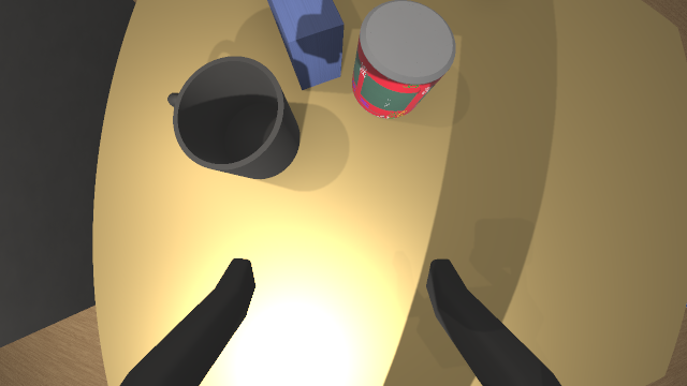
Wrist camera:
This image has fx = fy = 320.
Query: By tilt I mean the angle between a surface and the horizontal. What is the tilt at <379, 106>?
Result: 90 degrees
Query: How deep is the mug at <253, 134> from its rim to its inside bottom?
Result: 10.7 centimetres
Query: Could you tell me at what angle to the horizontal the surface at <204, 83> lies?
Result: 90 degrees
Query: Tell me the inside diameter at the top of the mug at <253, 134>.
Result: 7.5 centimetres
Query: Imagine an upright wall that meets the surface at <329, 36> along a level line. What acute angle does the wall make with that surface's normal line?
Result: 90 degrees
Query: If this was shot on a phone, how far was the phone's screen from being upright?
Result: 88 degrees
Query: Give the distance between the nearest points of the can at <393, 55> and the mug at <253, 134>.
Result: 6.4 centimetres
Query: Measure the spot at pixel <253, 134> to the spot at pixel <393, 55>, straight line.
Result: 16.7 centimetres
